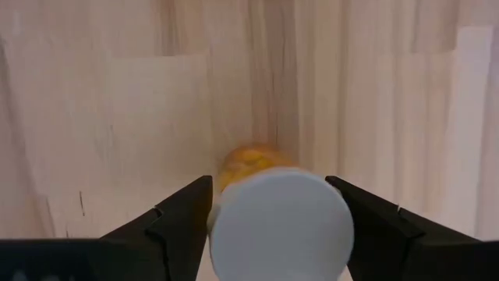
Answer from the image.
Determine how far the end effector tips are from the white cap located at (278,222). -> That's about 3.3 cm.
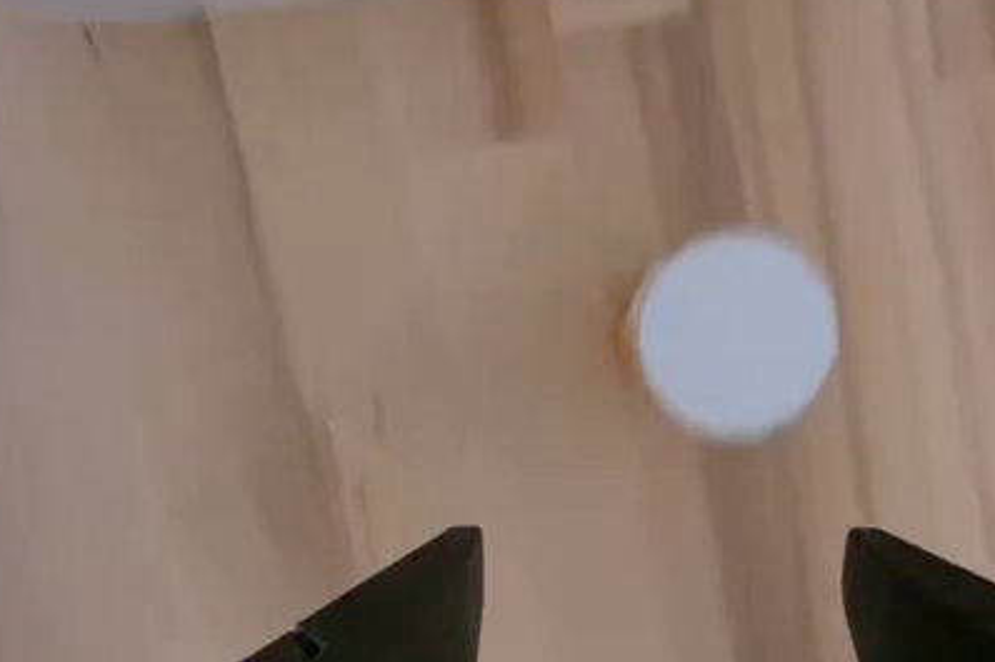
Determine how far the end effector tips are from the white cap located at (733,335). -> That's about 8.5 cm.
